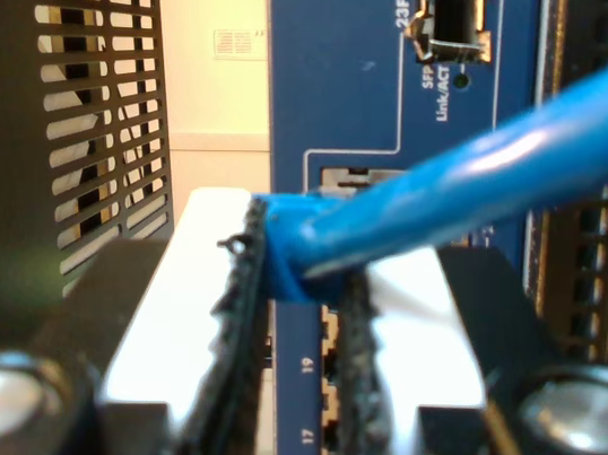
Tell me the distance between the camera and the spot at pixel column 492, row 124. About 4.4 inches.
Give the range difference of the spot at pixel column 229, row 114 relative to the spot at pixel column 104, row 206. About 106.0 inches.
How far does the camera sit from the spot at pixel column 314, row 177? About 4.7 inches.
